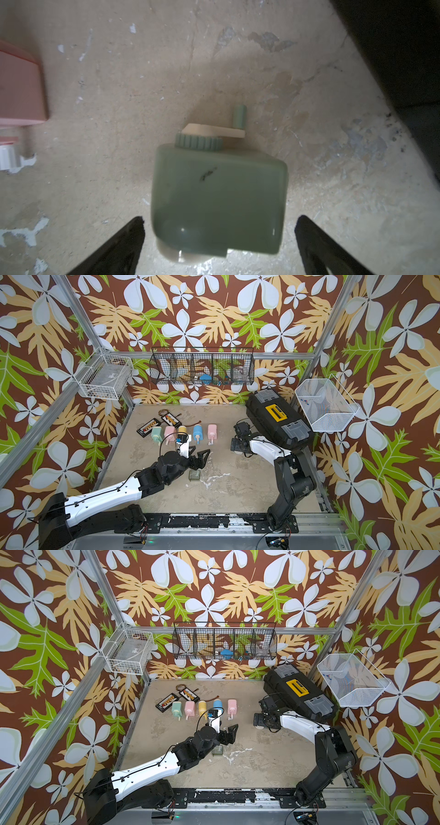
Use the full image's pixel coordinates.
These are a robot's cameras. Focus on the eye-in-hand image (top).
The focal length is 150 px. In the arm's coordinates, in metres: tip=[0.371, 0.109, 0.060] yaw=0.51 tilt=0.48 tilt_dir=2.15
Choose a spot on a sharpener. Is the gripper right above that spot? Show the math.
Sharpener: pixel (218, 190)
Spot straight below the gripper: (220, 225)
Error right in the picture: about 0.000 m
Error up in the picture: about 0.023 m
Picture right, in the arm's axes = (cos(yaw), sin(yaw)) = (cos(0.51), sin(0.51)) = (0.873, 0.488)
Picture up, in the arm's axes = (-sin(yaw), cos(yaw)) = (-0.488, 0.873)
Move = error right * picture right + error up * picture up = 0.000 * (0.873, 0.488) + 0.023 * (-0.488, 0.873) = (-0.011, 0.020) m
Target = tip + move = (0.371, 0.109) + (-0.011, 0.020) = (0.360, 0.129) m
Length of the move = sqrt((-0.011)^2 + 0.020^2) = 0.023 m
Lined up (within 0.02 m)? 0.023 >= 0.02, so no
